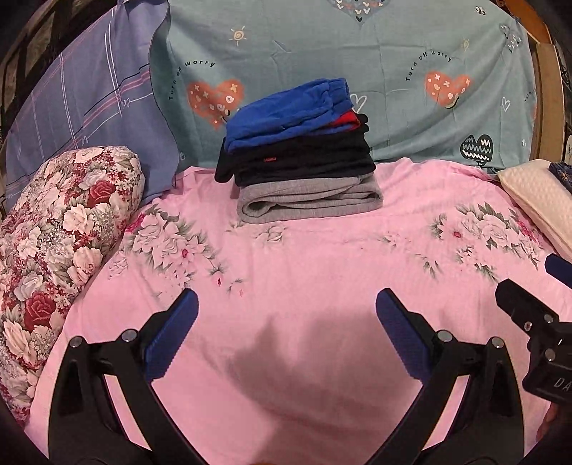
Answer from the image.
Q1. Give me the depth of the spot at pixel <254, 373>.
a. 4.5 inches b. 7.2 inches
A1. b.

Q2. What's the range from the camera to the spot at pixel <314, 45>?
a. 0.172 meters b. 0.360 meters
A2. b.

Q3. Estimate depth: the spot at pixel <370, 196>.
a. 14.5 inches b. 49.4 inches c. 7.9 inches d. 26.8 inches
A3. a.

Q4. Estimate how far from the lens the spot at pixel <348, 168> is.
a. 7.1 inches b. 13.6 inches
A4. b.

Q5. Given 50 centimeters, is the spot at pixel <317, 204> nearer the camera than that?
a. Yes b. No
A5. a.

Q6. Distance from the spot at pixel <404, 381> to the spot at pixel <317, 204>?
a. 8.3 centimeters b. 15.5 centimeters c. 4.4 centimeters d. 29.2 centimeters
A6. d.

